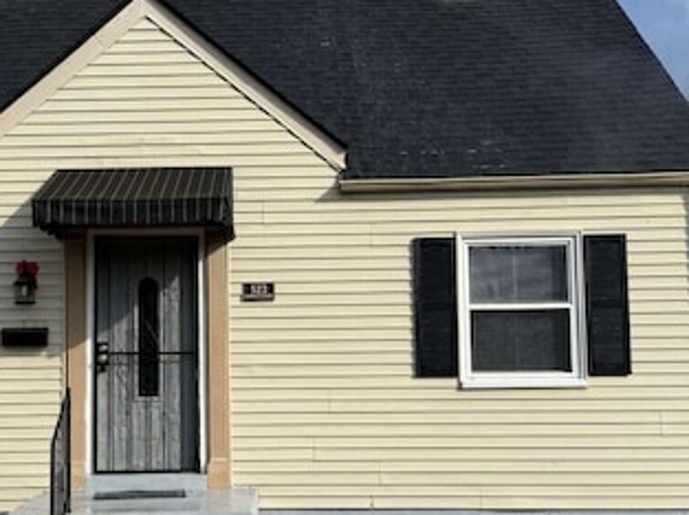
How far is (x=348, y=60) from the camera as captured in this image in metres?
10.3

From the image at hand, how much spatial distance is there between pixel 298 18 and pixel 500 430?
5.07 m

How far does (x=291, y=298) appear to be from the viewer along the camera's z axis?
8.67 meters

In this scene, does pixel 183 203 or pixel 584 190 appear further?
pixel 584 190

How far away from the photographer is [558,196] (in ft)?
29.5

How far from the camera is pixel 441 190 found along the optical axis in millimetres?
8904

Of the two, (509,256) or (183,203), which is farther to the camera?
(509,256)

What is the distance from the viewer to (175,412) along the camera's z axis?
848 cm

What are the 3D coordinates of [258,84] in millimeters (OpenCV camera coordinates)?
(-778, -1550, 8777)

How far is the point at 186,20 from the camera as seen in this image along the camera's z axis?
8.74m

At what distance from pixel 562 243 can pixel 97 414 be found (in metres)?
4.41

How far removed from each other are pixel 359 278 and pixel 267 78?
2371 millimetres

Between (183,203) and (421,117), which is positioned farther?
(421,117)

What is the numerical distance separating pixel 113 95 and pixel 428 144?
9.58 feet

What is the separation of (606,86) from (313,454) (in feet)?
15.2

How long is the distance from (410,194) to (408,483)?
2555mm

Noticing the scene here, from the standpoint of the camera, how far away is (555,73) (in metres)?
10.2

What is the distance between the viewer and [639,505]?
28.7 feet

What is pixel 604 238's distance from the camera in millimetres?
8941

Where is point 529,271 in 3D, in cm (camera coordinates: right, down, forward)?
(164, 13, 899)

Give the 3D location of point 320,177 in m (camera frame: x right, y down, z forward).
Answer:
(-0.23, -0.72, 8.79)
